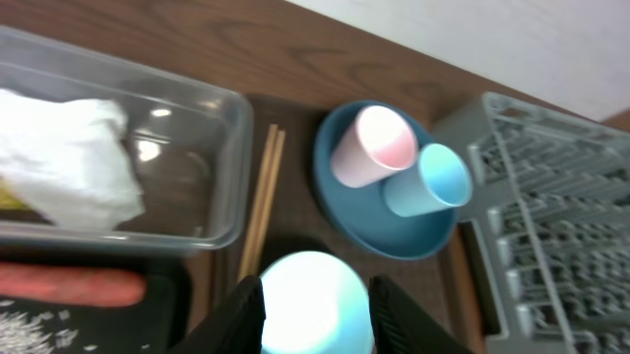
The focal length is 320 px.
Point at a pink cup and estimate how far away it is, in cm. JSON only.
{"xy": [372, 129], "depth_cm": 36.4}
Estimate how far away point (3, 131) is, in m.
0.246
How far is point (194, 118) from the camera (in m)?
0.292
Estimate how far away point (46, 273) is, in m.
0.229
